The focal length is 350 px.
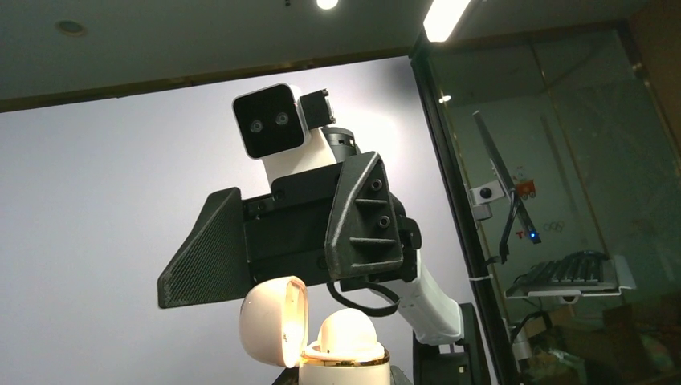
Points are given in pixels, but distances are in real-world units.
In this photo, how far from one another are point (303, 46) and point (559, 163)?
2187 millimetres

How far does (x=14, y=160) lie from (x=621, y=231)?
11.282ft

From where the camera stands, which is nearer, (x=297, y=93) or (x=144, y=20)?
(x=297, y=93)

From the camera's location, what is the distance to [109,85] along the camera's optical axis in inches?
96.00

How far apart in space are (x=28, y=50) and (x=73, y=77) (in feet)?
0.985

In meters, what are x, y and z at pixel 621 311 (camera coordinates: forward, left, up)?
(2.537, -2.045, -0.857)

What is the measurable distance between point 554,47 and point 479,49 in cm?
68.8

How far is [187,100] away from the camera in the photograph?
723 mm

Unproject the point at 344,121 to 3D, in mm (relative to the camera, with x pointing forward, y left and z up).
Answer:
(749, -1, 158)

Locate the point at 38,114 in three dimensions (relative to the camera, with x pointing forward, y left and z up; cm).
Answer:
(68.1, 60.2, 16.0)

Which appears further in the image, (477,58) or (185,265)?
(477,58)

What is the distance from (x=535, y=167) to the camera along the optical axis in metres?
2.722

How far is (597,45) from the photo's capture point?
3054 millimetres

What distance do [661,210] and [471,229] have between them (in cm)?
301.4

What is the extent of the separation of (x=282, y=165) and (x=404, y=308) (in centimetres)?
24.5

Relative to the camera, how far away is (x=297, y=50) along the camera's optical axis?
2641 millimetres

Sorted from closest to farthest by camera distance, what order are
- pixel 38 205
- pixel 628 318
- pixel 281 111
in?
pixel 281 111, pixel 38 205, pixel 628 318

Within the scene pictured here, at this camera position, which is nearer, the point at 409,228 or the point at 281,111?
the point at 281,111

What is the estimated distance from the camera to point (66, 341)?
60.0 centimetres

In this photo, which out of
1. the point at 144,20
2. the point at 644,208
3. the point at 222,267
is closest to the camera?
the point at 222,267

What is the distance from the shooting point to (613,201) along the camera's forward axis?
8.877ft

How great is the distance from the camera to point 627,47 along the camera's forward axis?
3072 millimetres

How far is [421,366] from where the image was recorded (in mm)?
466
